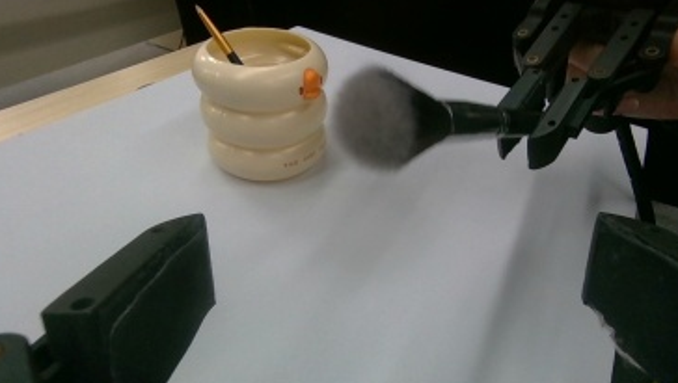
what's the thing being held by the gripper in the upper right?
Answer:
it's a fluffy makeup brush with grey bristles and a dark handle.
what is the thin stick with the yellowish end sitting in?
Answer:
the cream ringed cup
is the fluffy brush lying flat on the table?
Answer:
no, it's being held up by a gripper.
Tell me the distance from the viewpoint to the spot at pixel <429, 207>. Tell me briefly.
Answer:
Its depth is about 32.8 centimeters.
